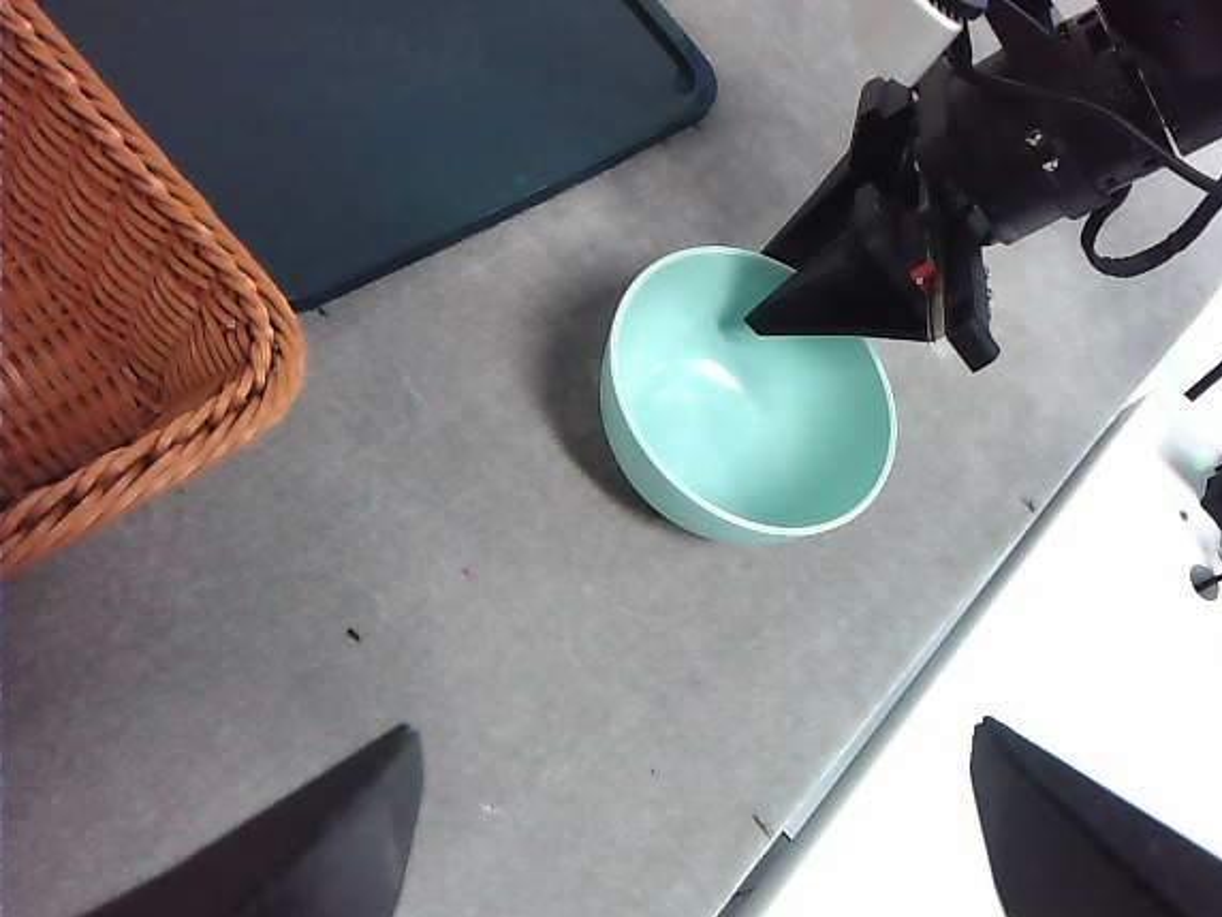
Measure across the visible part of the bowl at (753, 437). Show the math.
Real size ≈ 11.7 cm
Edges: (624, 295), (857, 515)
Size in pixels = √((857 − 624)² + (515 − 295)²) = 320 px
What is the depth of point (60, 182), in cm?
29.4
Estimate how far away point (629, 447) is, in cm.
34.7
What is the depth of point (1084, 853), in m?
0.091
